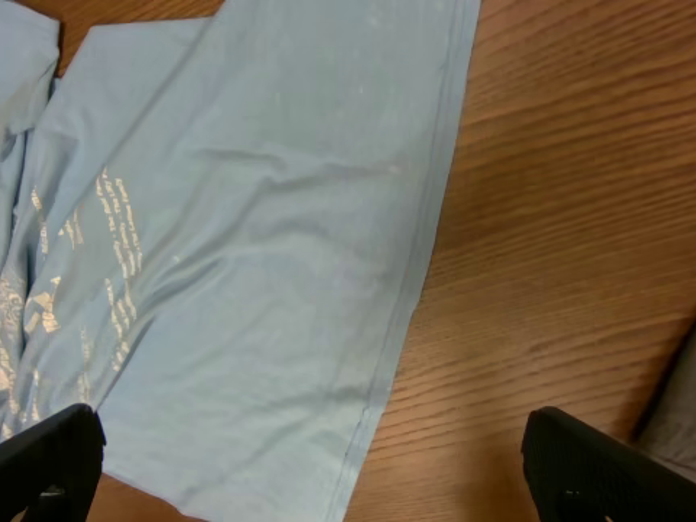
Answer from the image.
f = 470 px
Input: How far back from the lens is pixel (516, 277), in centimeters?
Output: 33.5 cm
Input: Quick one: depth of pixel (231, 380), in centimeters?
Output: 40.2 cm
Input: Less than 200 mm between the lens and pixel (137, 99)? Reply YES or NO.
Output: NO
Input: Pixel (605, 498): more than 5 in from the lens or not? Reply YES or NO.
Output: NO
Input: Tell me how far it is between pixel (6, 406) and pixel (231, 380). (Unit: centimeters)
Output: 26.5 cm
